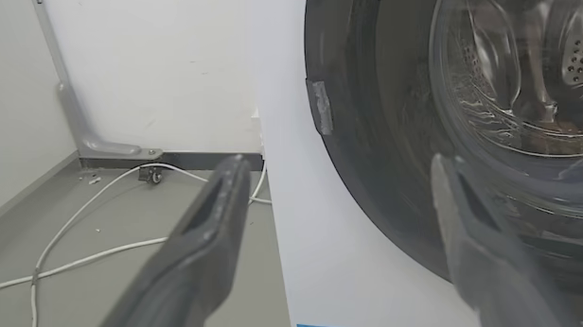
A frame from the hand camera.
<question>depth from camera for point x=95, y=86
Round it. Write numbers in words.</question>
<answer>forty-eight inches</answer>
<question>From the camera's point of view, which is nearer: point x=185, y=48 or point x=333, y=303?</question>
<answer>point x=333, y=303</answer>
<question>What's the distance to point x=151, y=207 from the camera position? Round it. Write numbers in words.</question>
<answer>forty-six inches</answer>
<question>What distance separates point x=185, y=48 from point x=95, y=86? Round it. Write numbers in words.</question>
<answer>eleven inches</answer>
